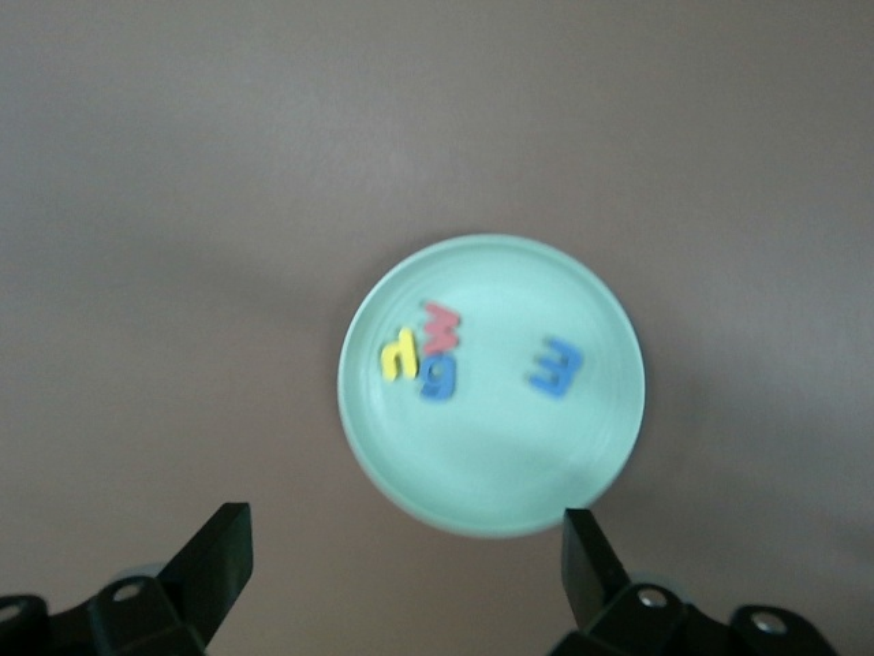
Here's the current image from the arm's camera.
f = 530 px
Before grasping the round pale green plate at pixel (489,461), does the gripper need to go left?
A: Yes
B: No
B: No
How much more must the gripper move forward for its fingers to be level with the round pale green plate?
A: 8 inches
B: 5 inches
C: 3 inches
A: 8 inches
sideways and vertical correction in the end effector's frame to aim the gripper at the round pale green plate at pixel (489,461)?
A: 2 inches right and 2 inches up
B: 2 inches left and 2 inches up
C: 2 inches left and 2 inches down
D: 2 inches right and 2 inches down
D: 2 inches right and 2 inches down
